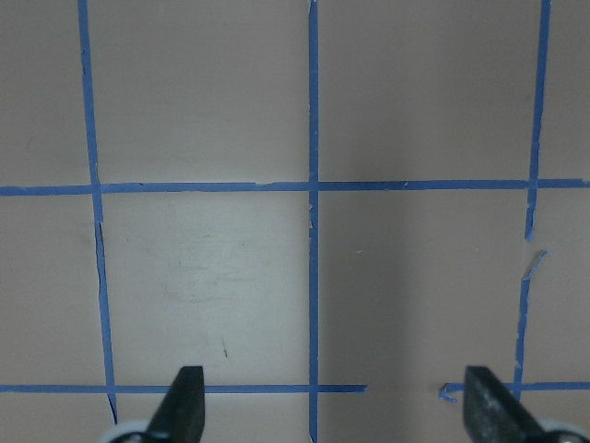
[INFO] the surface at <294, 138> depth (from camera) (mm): 465
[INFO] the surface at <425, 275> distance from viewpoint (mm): 487
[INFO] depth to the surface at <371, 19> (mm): 446
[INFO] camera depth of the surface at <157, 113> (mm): 462
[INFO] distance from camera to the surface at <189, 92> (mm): 458
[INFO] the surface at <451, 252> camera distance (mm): 483
